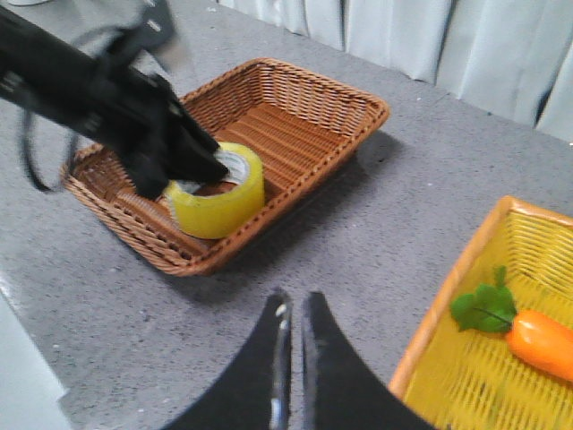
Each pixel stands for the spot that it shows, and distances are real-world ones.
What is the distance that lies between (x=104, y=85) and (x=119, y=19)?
2.414ft

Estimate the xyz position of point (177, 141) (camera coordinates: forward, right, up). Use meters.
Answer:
(0.365, -0.093, 0.053)

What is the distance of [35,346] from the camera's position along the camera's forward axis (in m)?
0.412

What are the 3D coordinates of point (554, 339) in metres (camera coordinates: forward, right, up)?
(0.345, 0.207, -0.104)

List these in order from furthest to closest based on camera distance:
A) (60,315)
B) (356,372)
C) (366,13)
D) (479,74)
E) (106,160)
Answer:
(366,13), (479,74), (106,160), (60,315), (356,372)

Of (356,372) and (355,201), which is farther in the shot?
(355,201)

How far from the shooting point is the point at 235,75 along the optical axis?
0.623 metres

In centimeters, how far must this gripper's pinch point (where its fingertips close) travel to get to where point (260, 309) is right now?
31.8

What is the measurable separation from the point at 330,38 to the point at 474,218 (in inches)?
17.71

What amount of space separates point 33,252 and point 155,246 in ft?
0.616

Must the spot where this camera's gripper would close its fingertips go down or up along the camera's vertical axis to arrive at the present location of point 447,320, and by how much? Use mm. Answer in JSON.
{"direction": "down", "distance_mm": 59}

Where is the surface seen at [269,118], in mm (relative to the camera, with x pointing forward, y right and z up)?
(630, -29, 125)

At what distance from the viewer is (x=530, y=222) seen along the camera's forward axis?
16.34 inches

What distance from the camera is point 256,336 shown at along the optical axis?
89mm

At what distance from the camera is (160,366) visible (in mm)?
391

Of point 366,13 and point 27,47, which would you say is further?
point 366,13

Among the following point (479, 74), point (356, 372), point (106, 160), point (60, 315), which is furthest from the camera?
point (479, 74)

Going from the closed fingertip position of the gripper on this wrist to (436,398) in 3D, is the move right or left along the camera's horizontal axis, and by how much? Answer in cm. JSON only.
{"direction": "right", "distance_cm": 11.0}

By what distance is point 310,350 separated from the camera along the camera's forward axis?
0.276 feet

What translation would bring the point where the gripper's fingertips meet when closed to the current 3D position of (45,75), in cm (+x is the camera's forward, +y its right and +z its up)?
(17.5, -16.2, 11.8)

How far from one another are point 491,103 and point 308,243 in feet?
1.149

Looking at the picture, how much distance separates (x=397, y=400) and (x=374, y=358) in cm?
33.9

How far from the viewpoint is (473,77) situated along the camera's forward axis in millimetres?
615

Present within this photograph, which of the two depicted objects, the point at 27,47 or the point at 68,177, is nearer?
the point at 27,47

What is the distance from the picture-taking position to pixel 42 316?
1.422 feet

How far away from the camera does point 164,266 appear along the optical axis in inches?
15.21

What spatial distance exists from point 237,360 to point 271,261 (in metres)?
0.386
